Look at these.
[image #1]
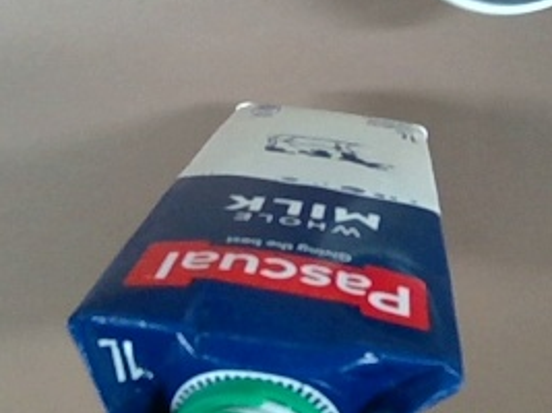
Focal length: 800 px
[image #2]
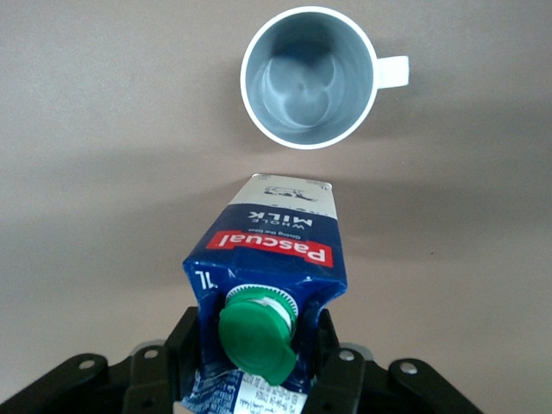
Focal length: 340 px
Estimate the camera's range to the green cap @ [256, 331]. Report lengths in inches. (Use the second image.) 5.1 inches
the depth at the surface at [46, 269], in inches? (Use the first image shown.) 16.4 inches
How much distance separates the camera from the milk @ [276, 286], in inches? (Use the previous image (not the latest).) 6.0 inches
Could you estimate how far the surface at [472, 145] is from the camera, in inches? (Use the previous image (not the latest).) 14.7 inches
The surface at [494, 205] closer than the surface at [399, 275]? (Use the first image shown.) no
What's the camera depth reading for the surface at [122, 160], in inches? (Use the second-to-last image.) 15.5 inches
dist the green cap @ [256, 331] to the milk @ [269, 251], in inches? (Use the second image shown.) 1.4 inches
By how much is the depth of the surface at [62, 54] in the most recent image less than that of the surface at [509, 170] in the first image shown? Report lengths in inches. 3.4 inches
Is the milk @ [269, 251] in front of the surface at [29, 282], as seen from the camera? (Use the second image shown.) yes
